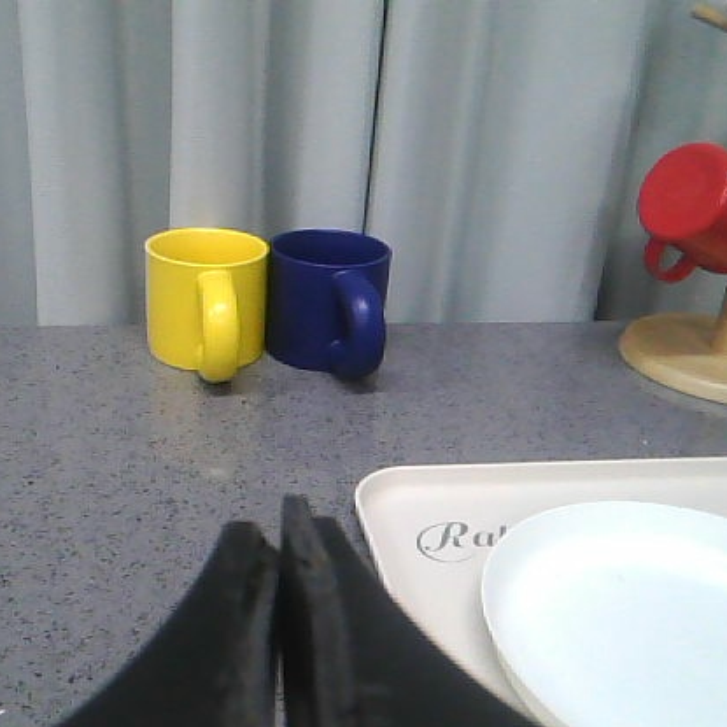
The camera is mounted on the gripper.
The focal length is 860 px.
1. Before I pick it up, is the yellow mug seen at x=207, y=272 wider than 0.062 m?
Yes
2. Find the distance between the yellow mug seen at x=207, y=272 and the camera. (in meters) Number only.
0.574
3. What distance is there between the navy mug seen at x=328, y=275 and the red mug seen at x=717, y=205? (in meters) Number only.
0.243
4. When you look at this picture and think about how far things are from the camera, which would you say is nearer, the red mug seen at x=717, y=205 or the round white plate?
round white plate
